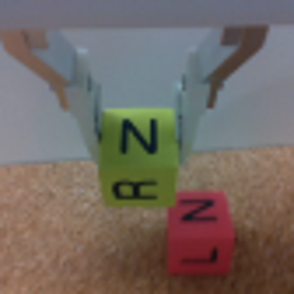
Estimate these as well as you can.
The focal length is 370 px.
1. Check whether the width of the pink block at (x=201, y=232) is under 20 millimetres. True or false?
false
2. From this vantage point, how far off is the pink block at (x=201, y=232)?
about 7 inches
